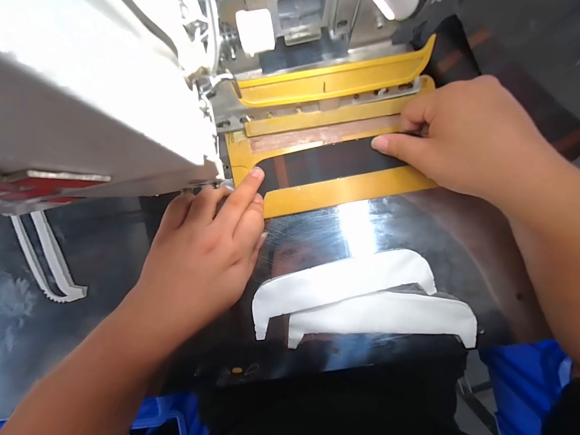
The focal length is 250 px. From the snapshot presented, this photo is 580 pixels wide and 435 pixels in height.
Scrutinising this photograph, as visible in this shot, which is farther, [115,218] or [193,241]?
[115,218]

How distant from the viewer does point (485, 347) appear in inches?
20.13

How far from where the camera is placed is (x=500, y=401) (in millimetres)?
513

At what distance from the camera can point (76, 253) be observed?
0.984 feet

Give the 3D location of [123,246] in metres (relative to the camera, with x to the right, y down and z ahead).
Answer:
(-0.206, 0.035, 0.312)

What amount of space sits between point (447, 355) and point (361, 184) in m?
0.396

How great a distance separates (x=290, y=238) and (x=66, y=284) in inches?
10.54

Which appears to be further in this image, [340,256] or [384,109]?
[340,256]

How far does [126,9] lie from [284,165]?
20.7 cm

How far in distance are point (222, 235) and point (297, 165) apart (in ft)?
0.364

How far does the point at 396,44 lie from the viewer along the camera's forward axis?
0.825ft

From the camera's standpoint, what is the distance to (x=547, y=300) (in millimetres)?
247

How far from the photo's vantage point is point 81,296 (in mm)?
295

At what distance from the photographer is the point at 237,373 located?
38.6cm

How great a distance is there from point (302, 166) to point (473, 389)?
3.395ft

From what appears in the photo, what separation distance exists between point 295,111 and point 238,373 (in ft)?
1.240

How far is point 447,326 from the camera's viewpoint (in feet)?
0.862

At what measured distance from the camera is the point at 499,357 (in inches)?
18.90

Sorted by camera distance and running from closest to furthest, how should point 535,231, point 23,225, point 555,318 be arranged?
1. point 535,231
2. point 555,318
3. point 23,225

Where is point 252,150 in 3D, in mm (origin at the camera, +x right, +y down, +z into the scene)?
(-41, -73, 276)

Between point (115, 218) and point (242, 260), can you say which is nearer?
point (242, 260)

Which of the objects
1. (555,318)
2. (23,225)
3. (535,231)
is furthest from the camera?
(23,225)

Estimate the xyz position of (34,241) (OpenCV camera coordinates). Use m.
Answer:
(-0.296, 0.028, 0.293)
